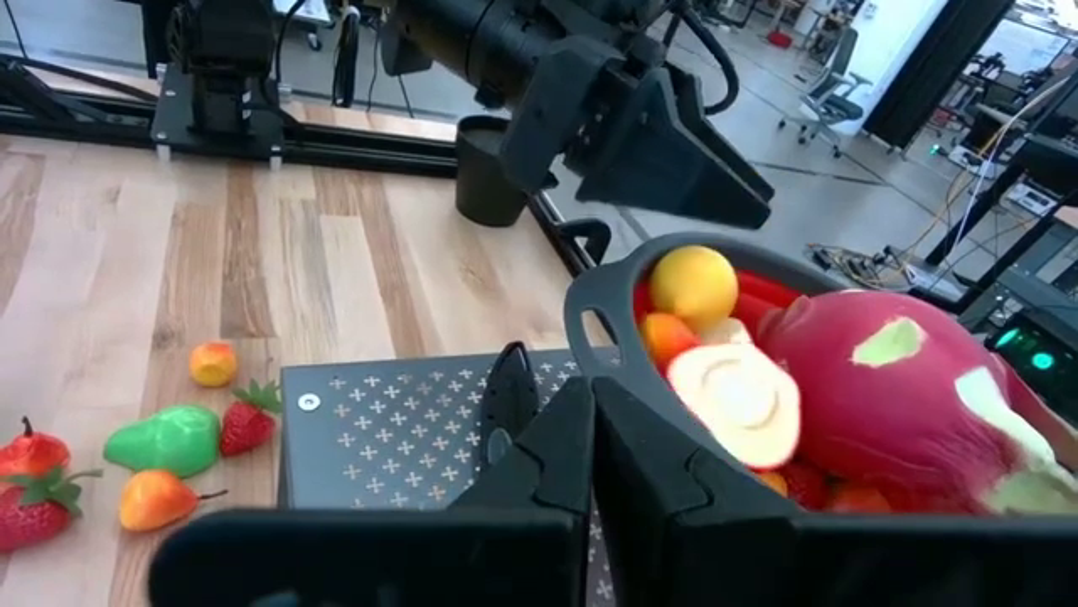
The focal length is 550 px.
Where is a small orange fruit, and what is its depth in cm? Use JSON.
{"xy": [214, 354], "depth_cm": 37.8}
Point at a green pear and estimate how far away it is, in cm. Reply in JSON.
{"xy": [170, 440], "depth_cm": 33.0}
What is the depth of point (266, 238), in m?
0.531
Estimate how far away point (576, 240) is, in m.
0.686
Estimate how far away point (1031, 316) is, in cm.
218.6
